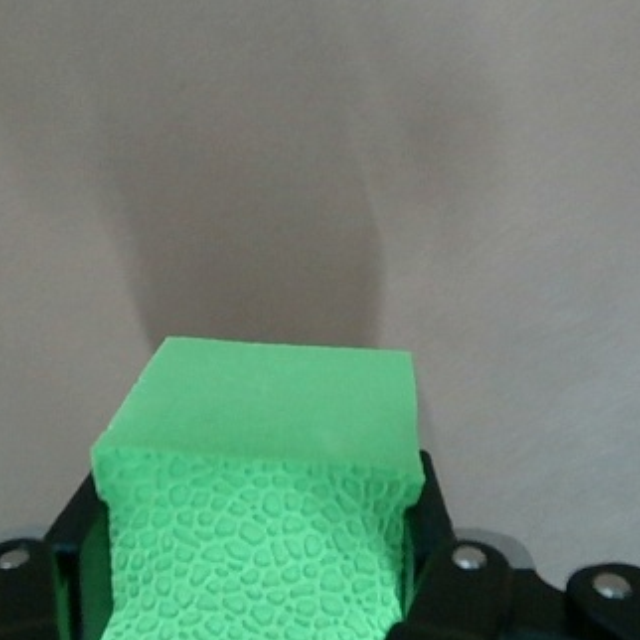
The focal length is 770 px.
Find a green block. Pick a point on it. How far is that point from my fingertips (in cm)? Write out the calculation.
Where the fingertips would meet: pixel (264, 518), depth ≈ 16.4 cm
Green block: pixel (259, 478), depth ≈ 12.9 cm
Ahead = object depth - fingertip depth = 12.9 - 16.4 = -3.5 cm
Right of the fingertips ≈ 0.1 cm
Down from the fingertips ≈ -2.0 cm
Straight-line distance = √(ahead² + right² + down²) = √((-3.5)² + 0.1² + (-2.0)²) = 4.0 cm
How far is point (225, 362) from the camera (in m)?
0.17
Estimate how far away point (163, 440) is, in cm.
13.3
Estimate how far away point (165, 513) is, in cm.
13.1
